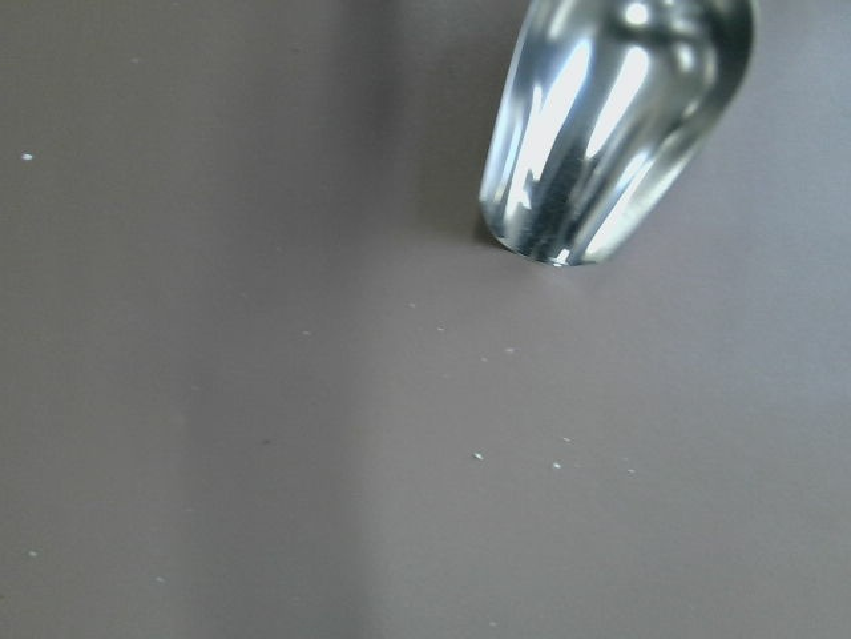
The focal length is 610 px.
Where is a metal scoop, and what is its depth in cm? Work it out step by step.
Position in the image: (618, 87)
Edge pixels: (504, 95), (700, 144)
Apparent size = √((700 - 504)² + (144 - 95)²) = 202 px
Real size ≈ 9.3 cm
Distance from the camera = focal length · real size / apparent size = 610 · 9.3 / 202 = 28.1 cm
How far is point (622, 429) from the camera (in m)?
0.313
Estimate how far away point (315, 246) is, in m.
0.307
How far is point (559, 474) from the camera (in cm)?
31.4
